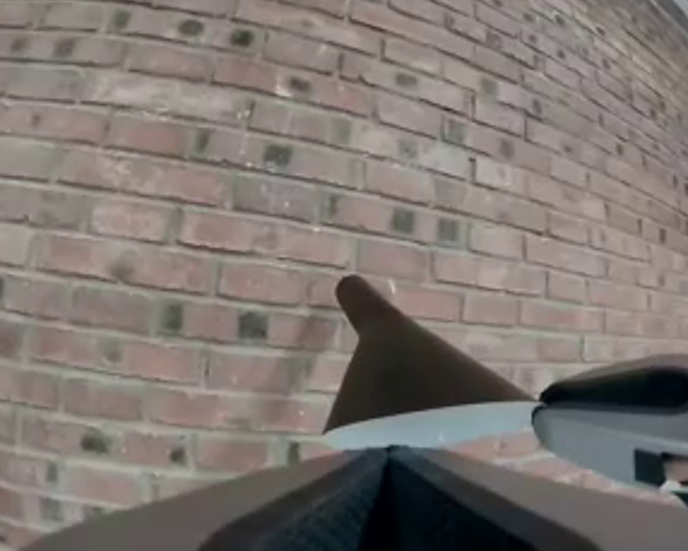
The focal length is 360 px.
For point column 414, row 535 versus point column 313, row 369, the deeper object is point column 313, row 369.
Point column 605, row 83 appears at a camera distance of 27.6 inches.
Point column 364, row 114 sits 20.8 inches from the camera.
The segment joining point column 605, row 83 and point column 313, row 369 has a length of 36.8 inches.
